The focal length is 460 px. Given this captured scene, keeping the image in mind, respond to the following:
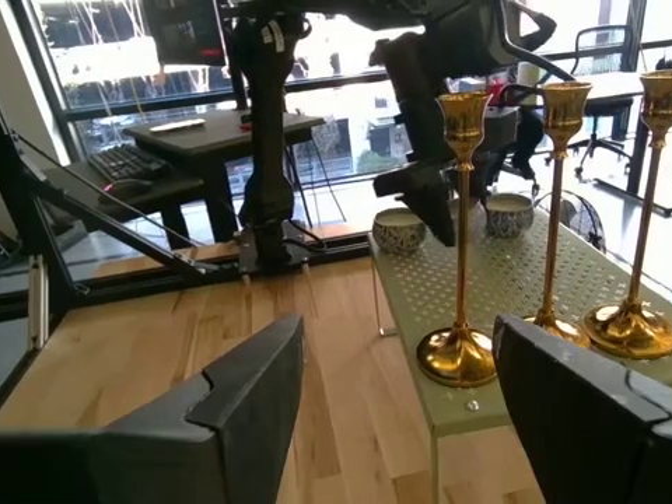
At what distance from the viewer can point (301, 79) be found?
11.548 ft

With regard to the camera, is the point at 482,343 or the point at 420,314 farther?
the point at 420,314

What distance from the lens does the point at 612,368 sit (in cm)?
7.3

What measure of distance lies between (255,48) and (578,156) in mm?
3675

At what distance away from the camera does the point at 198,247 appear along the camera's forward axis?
995 millimetres

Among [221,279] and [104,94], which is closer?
[221,279]

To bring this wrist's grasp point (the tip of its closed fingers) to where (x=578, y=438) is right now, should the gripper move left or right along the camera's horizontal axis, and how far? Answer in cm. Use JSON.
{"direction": "right", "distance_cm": 2.2}

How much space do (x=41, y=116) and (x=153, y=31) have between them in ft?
7.511

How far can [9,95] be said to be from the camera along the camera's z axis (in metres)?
3.206

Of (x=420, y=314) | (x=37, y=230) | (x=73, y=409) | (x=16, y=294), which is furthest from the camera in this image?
(x=16, y=294)

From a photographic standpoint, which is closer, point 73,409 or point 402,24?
point 402,24

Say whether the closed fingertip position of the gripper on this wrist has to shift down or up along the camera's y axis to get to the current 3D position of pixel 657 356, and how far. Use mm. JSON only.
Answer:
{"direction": "down", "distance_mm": 56}

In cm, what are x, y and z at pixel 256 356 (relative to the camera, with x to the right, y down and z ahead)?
(-1.4, 1.8, 8.0)

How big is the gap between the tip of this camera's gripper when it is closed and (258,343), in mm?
39

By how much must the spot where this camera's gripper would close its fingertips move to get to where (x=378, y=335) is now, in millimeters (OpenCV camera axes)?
(44, 98, 527)

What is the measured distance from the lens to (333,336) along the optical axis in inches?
25.42

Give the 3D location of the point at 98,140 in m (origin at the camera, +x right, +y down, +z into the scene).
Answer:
(-1.832, -0.863, 3.617)

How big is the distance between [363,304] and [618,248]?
231.0 cm

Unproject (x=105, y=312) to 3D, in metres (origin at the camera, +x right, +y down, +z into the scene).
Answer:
(-0.388, 0.103, 0.788)

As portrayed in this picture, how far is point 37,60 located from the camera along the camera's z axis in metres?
3.308

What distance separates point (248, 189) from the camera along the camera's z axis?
778mm

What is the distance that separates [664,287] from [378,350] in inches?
84.39

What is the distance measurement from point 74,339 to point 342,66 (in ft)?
10.589

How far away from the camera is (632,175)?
3.011 meters

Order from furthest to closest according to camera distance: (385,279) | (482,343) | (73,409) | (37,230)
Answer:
(37,230) → (73,409) → (385,279) → (482,343)

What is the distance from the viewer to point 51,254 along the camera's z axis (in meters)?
0.764

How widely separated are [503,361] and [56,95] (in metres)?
4.099
